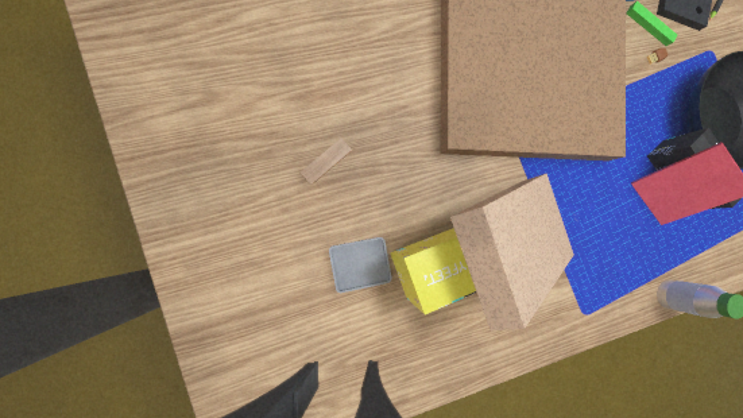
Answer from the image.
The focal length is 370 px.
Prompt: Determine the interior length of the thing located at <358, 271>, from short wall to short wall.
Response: 64 mm

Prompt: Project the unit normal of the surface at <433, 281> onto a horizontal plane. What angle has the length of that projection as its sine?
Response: 0°

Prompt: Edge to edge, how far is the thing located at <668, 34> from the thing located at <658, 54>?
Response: 10 mm

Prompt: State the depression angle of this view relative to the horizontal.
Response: 83°

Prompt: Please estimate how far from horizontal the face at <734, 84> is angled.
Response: 42°

